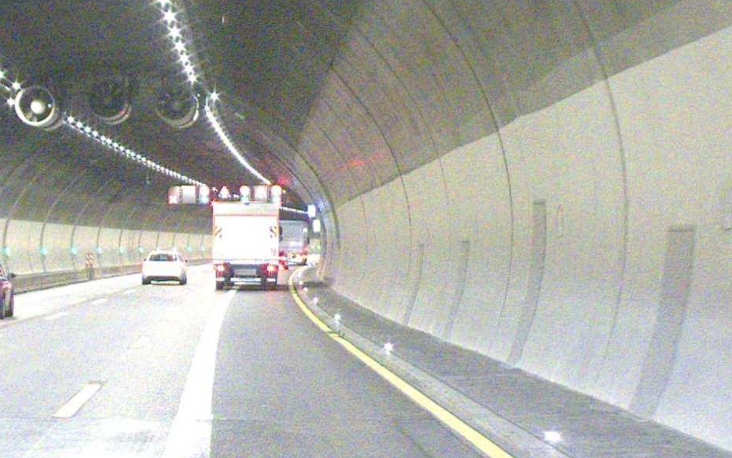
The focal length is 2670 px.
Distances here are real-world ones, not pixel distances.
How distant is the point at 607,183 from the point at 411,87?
63.4 ft

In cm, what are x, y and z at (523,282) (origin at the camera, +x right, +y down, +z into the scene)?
(211, 72, 3590)

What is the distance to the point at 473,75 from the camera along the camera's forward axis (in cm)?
3770

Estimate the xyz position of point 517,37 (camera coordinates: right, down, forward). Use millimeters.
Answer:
(1768, -2214, 31368)

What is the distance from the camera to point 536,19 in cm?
2920

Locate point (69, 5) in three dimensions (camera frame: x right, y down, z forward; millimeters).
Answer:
(-8119, -6086, 73025)

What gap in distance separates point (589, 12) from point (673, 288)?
349 cm

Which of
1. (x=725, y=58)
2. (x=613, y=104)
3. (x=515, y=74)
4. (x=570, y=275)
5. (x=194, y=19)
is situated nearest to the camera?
(x=725, y=58)

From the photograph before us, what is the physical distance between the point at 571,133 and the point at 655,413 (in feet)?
26.8

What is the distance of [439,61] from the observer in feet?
133

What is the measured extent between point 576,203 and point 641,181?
196 inches

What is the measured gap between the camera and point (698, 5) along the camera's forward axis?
2069cm

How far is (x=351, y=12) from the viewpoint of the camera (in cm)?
4653

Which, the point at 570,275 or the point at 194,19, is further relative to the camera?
the point at 194,19

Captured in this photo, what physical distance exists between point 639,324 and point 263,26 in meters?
39.0

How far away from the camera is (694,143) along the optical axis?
2233 cm

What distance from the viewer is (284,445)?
802 inches

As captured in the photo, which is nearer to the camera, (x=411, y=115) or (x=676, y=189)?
(x=676, y=189)

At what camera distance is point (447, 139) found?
46446 mm

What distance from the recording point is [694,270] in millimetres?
22535

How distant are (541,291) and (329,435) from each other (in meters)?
12.3

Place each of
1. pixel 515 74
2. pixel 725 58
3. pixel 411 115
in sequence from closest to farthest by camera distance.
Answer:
pixel 725 58 → pixel 515 74 → pixel 411 115

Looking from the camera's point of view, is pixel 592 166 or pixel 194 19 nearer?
pixel 592 166
